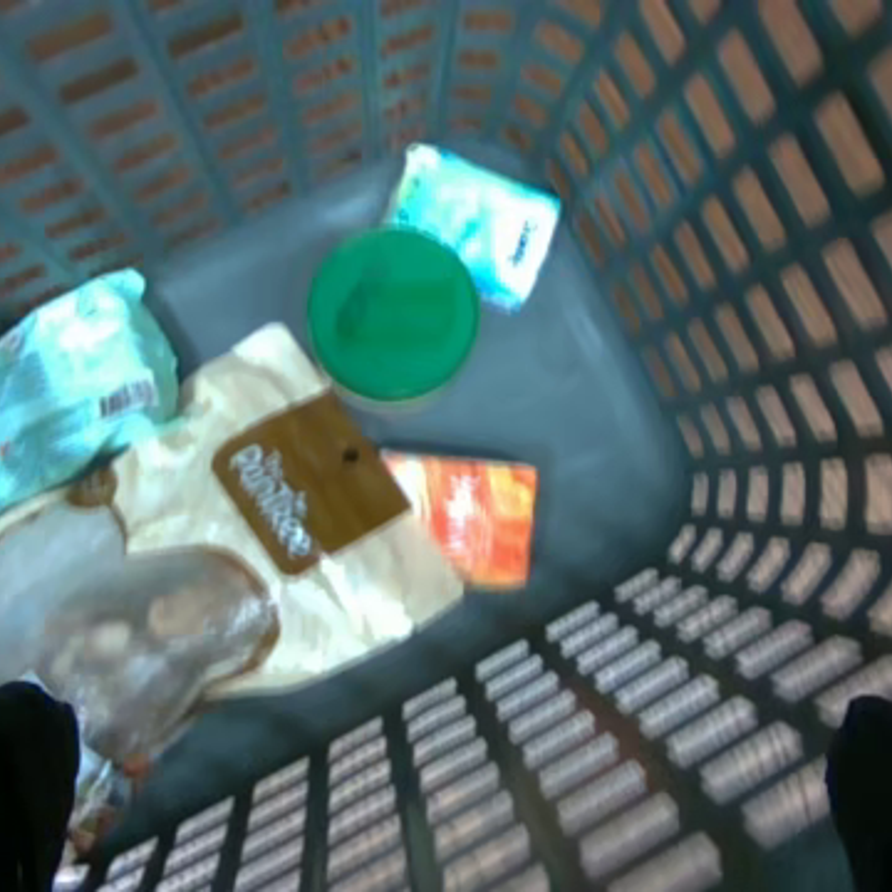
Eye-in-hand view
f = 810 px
[request] Measuring each object's horizontal distance from the right edge of the image, which is farther, the green cap at column 395, row 298 or the teal-green wrapper?
[reply] the teal-green wrapper
[request] Would pushing the teal-green wrapper toward the gripper mean moving it rightward in the camera's view?
[reply] yes
[request] Of the two sideways gaps around the basket at column 851, row 380, is the gap to the left border the smaller one?
[reply] no
[request] To lose sight of the basket at column 851, row 380 as quickly as possible by panning, which way should the camera go, right or left?
[reply] left
